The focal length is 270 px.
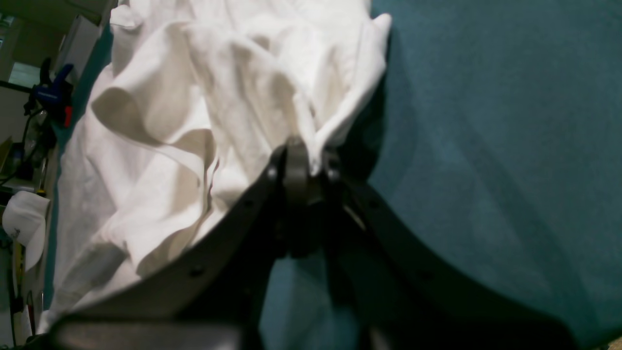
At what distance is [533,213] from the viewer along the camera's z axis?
83 mm

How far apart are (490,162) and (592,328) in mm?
54

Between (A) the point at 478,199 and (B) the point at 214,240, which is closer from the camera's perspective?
(B) the point at 214,240

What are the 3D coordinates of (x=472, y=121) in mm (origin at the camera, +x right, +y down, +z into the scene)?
(60, -20, 98)

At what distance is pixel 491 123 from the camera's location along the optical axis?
9.4cm

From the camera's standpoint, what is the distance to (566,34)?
0.087 metres

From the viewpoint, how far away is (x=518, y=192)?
86 millimetres

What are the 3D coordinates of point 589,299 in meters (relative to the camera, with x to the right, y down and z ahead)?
(0.079, 0.035, 0.074)

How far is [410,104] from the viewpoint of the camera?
0.115 meters

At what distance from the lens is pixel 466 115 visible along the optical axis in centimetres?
10.0

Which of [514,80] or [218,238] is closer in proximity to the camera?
[218,238]

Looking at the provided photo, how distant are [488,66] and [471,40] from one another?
0.014 meters

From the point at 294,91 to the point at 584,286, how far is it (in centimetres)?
11.7

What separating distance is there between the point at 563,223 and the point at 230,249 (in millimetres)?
96

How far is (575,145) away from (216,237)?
107mm

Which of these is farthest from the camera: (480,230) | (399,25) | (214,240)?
(399,25)

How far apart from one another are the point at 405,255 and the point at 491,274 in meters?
0.049

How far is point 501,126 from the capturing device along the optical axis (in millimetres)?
92

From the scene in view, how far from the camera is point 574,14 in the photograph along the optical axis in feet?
0.287

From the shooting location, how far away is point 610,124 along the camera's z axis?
0.076 meters

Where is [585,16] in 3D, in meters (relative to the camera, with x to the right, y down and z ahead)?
(0.090, -0.052, 0.085)

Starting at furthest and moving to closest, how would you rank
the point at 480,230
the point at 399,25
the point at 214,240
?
the point at 399,25 → the point at 480,230 → the point at 214,240
